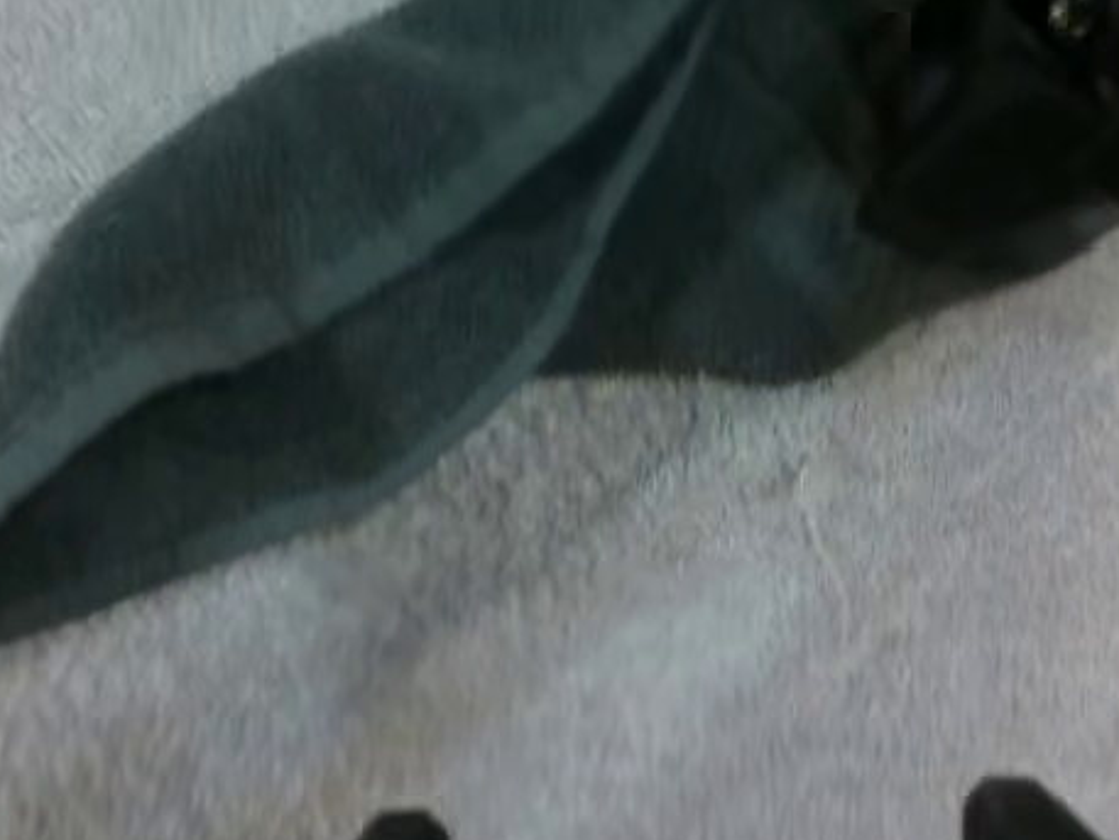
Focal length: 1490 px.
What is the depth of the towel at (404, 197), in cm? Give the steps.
Physical size ≈ 20.0 cm
Edges: (0, 343), (884, 24)
Size in the image = √((884 − 0)² + (343 − 24)²) = 940 px
Distance = focal length × physical size / size in the image = 1490 × 20.0 / 940 = 31.7 cm
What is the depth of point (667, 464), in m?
0.309
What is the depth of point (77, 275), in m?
0.278
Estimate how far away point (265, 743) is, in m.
0.283
